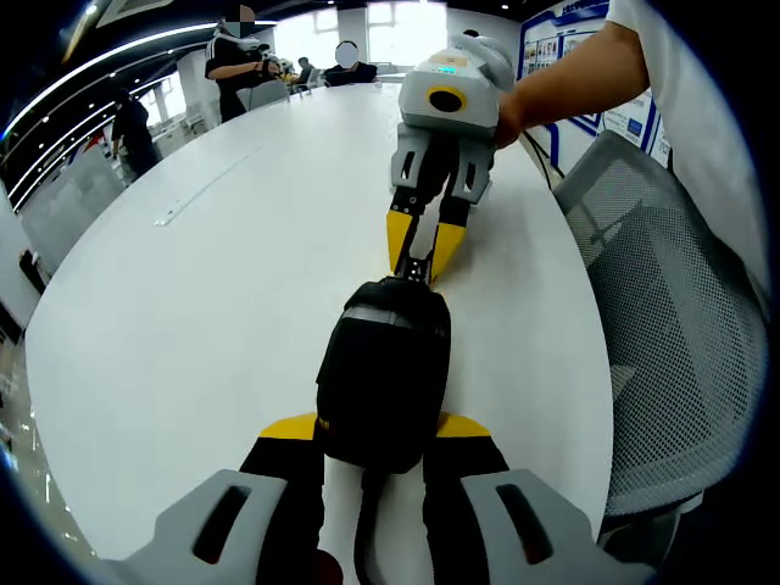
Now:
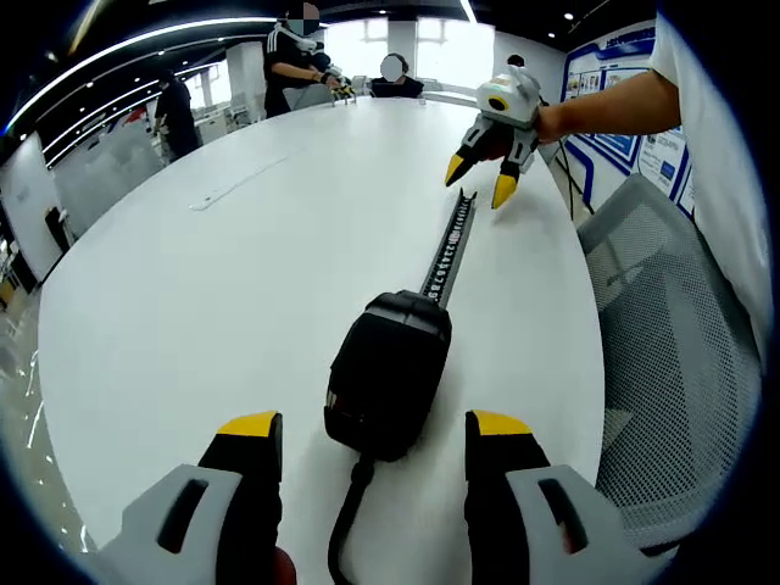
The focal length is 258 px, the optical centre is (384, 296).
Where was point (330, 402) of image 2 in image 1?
[322, 422]
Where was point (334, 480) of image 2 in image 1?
[344, 494]
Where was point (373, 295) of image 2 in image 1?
[354, 288]
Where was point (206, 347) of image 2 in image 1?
[187, 372]
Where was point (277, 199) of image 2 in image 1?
[240, 202]
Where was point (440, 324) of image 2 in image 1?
[435, 318]
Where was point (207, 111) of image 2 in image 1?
[164, 125]
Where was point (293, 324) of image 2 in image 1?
[272, 333]
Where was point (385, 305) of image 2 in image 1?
[369, 301]
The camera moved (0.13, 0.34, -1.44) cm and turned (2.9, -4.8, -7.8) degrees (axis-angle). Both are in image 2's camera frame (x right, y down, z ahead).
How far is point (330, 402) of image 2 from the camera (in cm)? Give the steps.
In image 1: (322, 422)
Lens distortion: too large to triangulate
Depth ≈ 9.6 cm
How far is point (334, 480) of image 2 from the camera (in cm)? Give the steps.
In image 1: (344, 494)
Lens distortion: too large to triangulate
Depth ≈ 12.7 cm
